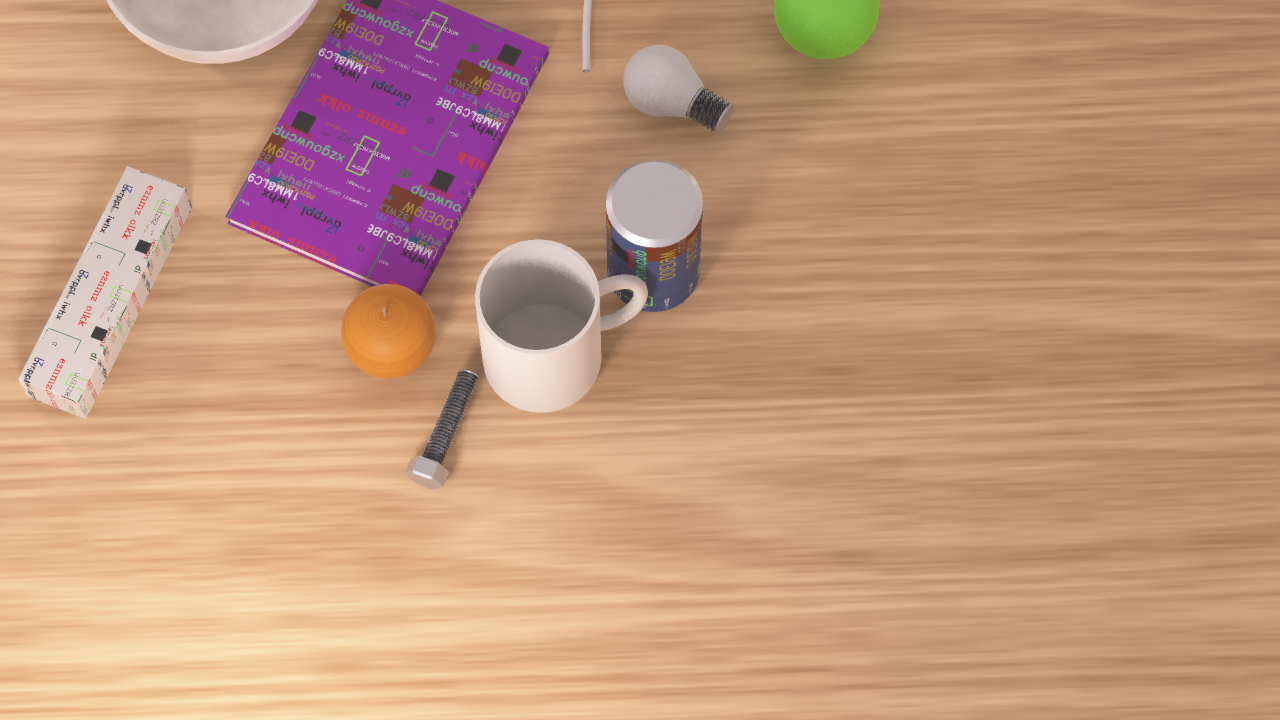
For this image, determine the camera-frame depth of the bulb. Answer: 218 centimetres
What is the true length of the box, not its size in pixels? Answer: 18 centimetres
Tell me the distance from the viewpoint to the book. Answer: 219 centimetres
